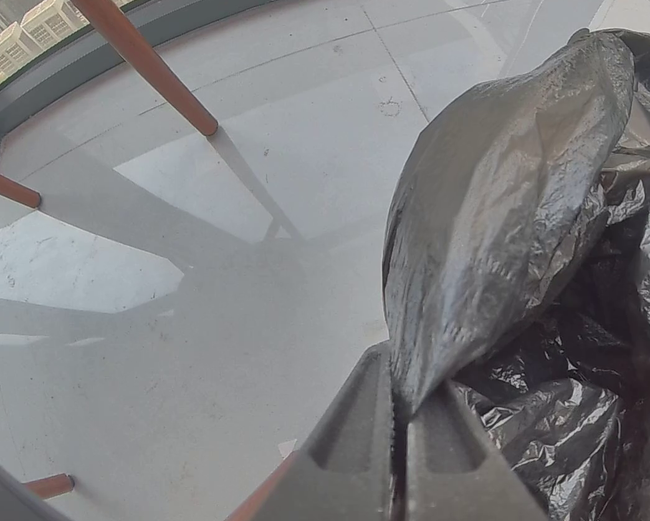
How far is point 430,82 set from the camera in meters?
0.389

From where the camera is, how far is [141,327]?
400 mm

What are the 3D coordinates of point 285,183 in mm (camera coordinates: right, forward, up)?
(-51, 398, 93)

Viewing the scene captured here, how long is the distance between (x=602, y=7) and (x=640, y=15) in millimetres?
109

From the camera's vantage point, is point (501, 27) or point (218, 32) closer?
point (501, 27)

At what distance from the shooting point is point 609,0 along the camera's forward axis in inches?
14.05

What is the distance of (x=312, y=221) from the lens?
38.5cm

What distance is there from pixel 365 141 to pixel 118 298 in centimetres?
38.5

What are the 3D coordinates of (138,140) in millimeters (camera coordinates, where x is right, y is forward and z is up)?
(-293, 451, 166)

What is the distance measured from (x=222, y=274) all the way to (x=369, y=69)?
0.340m

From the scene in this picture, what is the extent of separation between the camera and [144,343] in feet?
1.301

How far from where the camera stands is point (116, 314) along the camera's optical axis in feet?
1.343

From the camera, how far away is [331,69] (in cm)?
41.6

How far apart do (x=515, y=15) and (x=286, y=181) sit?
0.482m

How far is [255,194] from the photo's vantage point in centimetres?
40.3

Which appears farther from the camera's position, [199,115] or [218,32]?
[218,32]

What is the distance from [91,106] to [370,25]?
51.4 centimetres

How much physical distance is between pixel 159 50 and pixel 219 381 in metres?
0.541

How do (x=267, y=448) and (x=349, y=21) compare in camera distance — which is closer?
(x=267, y=448)

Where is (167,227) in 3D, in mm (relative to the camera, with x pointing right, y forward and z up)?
(-207, 416, 36)

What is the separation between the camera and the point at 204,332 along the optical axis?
0.385 m
